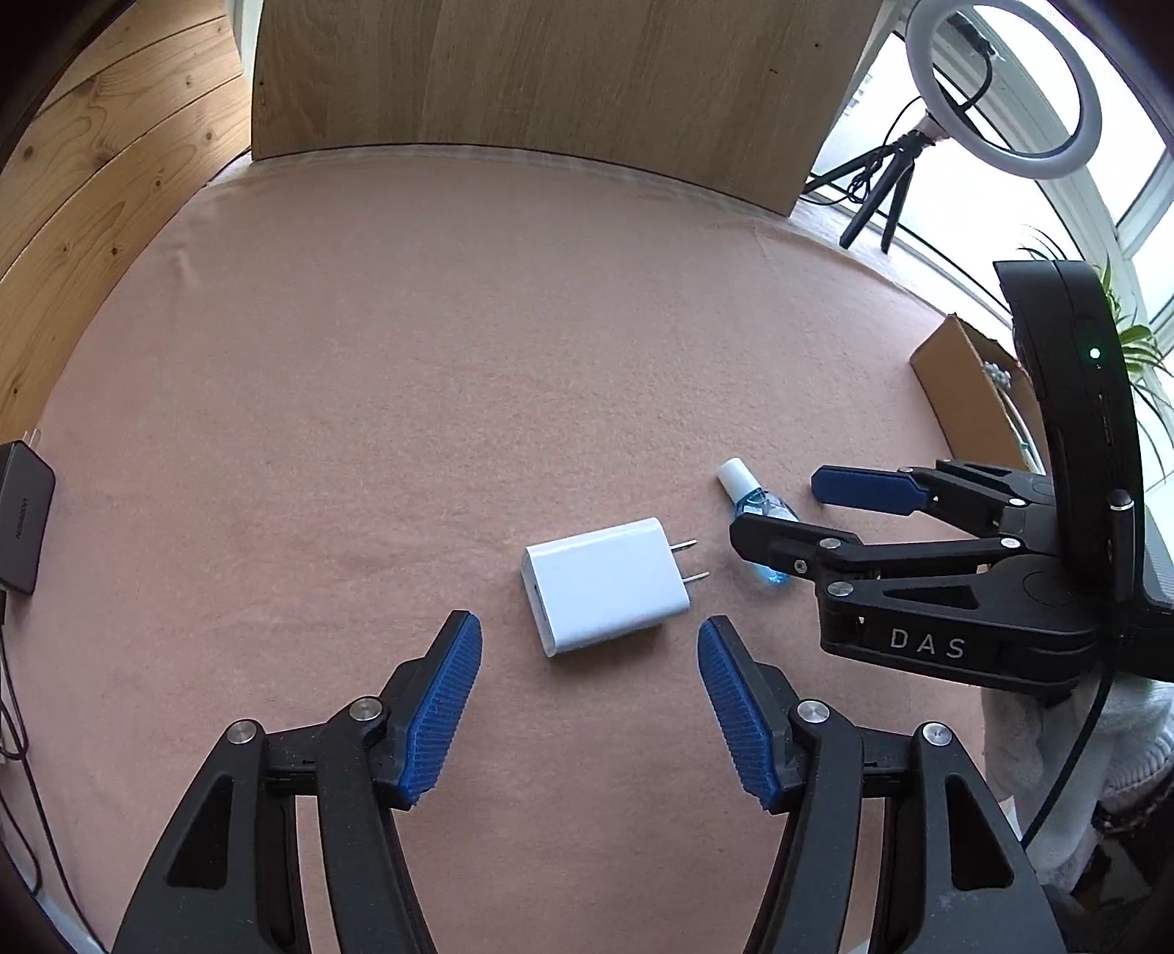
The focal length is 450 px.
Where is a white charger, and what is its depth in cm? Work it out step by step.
Location: (606, 585)
Opposite edges: (601, 530), (631, 631)
Size in pixels = sqrt((631 - 601)**2 + (631 - 530)**2) = 105 px
True size ~ 3.5 cm
Distance = focal length * true size / size in pixels = 450 * 3.5 / 105 = 15.0 cm
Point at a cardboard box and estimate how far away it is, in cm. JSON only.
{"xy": [962, 390], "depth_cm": 26.2}
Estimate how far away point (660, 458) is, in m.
0.192
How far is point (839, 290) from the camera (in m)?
0.328
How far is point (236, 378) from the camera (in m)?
0.154
